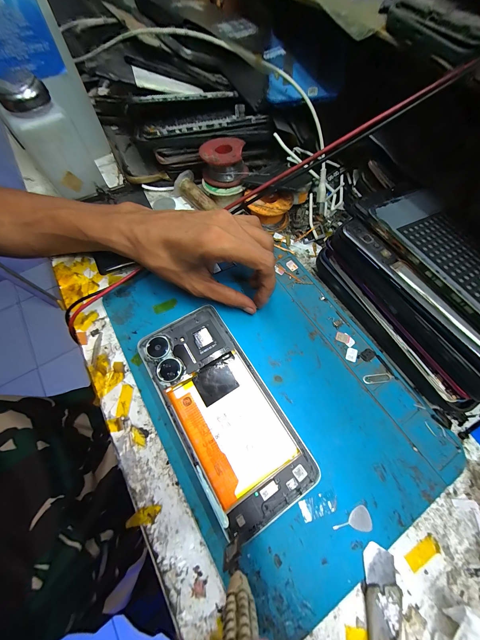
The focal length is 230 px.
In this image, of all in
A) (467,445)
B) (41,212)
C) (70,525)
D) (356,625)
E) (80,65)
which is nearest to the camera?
(356,625)

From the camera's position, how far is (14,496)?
8.40 inches

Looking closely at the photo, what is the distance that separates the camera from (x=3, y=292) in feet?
4.14

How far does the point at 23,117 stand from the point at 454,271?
0.38 meters

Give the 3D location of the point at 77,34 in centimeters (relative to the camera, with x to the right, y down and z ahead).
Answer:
(-23.0, -40.2, 32.5)

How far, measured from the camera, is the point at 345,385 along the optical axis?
20.0 cm

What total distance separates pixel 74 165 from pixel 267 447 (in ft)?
1.12

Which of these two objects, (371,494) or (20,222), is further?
(20,222)

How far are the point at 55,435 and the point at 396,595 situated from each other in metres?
0.34

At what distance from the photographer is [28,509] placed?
0.22 meters

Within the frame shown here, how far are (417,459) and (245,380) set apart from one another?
0.15 m

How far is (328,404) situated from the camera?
0.635ft

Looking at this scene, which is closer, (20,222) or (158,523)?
(158,523)

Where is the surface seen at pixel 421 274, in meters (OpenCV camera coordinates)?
(0.127, -0.031, 0.162)

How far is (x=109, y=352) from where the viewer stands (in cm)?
21.0

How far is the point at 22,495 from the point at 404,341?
36.6cm

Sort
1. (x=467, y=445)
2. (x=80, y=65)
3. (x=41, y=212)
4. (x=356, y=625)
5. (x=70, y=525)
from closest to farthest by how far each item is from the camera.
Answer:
(x=356, y=625) < (x=467, y=445) < (x=41, y=212) < (x=70, y=525) < (x=80, y=65)

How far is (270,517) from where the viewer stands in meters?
0.16

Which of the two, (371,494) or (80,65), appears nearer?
(371,494)

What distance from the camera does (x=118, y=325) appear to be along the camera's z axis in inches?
8.57

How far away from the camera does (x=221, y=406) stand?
0.18 m

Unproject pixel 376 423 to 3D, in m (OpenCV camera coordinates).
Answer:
(0.111, 0.085, 0.189)

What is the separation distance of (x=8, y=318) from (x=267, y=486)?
5.750 feet
